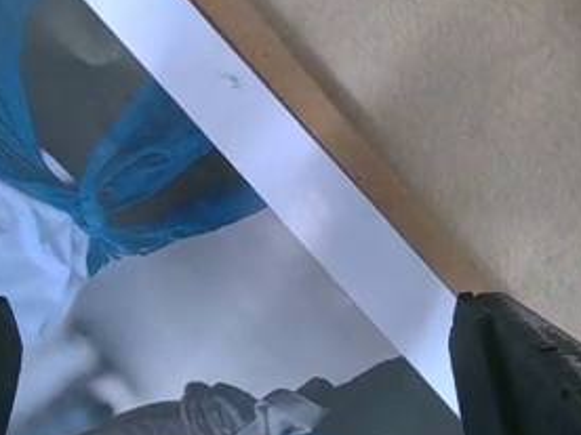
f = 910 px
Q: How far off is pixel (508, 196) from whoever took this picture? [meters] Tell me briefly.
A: The distance from the camera to pixel (508, 196) is 0.167 meters.
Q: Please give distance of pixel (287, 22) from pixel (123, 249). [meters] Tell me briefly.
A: The distance separating pixel (287, 22) and pixel (123, 249) is roughly 0.058 meters.
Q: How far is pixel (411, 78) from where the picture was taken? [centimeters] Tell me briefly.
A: From the lens, pixel (411, 78) is about 16.4 centimeters away.
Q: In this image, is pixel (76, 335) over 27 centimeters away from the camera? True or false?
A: false
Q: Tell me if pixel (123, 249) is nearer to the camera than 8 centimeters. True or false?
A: false
